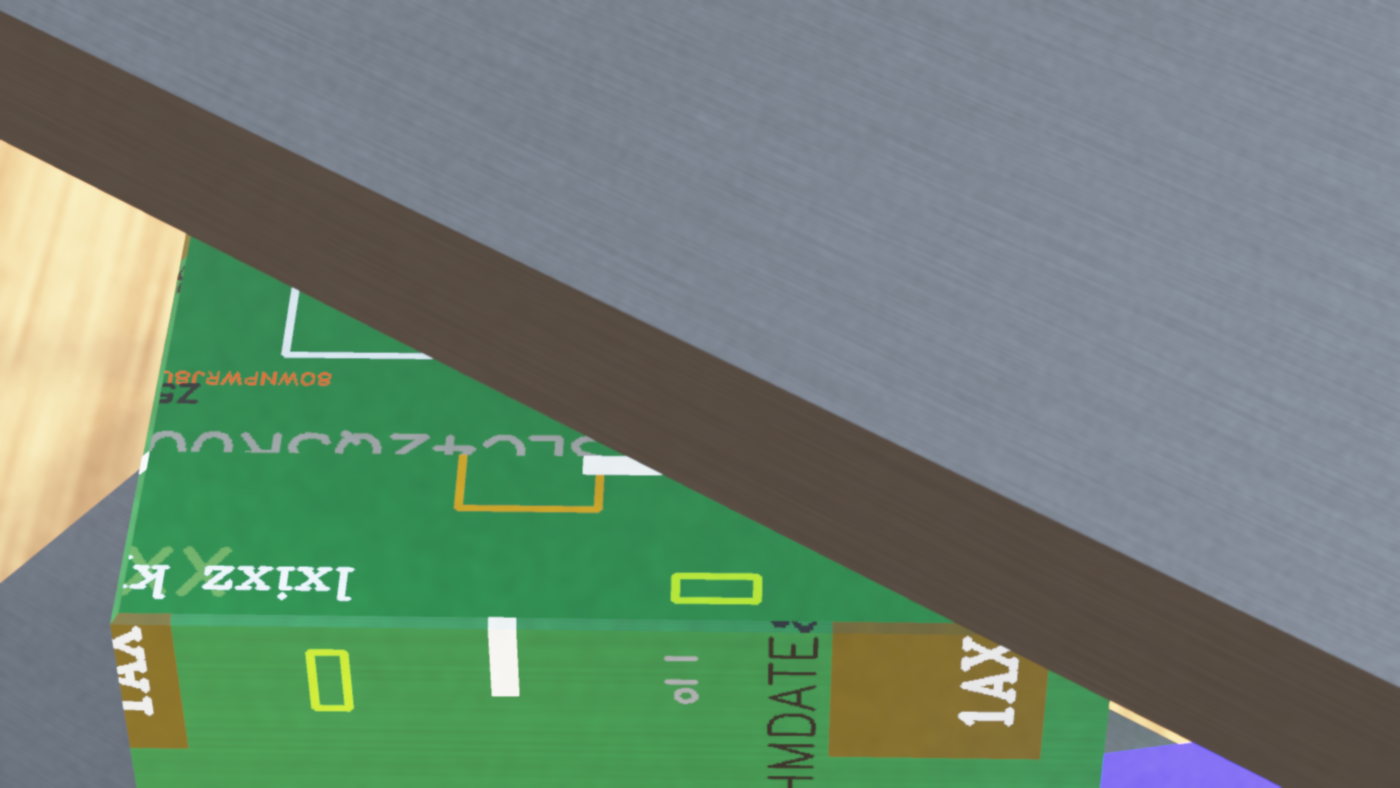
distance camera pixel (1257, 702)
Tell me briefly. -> Maybe 22.5 centimeters.
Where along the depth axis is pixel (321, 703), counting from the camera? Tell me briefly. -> Estimated at 35.6 centimeters.
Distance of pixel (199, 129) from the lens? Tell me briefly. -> 26.0 centimeters.
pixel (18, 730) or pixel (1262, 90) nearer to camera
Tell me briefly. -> Pixel (1262, 90), it seems.
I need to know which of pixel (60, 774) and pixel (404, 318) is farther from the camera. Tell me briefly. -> Pixel (60, 774) is more distant.
